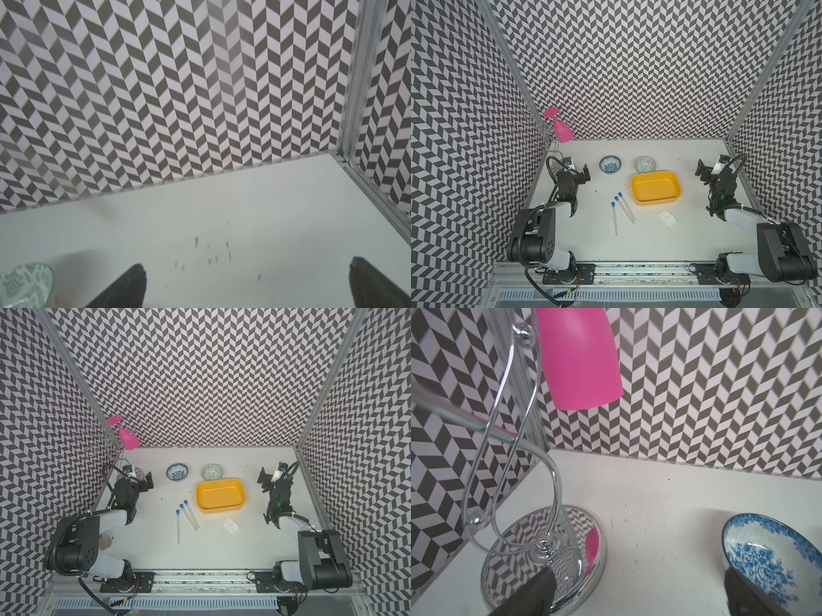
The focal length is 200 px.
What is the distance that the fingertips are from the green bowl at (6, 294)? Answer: 349 mm
